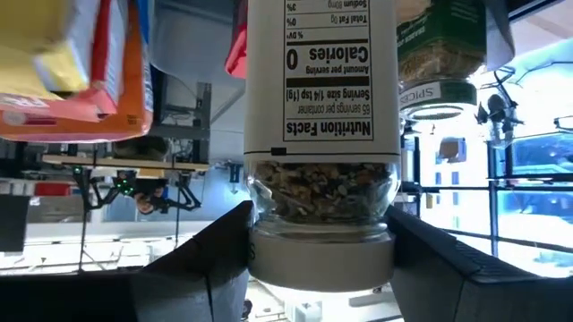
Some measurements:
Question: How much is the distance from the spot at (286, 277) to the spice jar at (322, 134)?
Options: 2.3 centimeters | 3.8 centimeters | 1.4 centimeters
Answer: 3.8 centimeters

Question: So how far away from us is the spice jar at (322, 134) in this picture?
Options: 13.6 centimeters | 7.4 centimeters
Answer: 7.4 centimeters

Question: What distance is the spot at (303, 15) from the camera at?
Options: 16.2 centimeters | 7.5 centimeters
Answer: 7.5 centimeters

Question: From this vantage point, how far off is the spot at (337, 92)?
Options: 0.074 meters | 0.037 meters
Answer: 0.074 meters

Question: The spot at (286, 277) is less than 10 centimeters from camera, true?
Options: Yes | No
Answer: Yes

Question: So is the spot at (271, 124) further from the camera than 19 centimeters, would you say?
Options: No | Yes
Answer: No

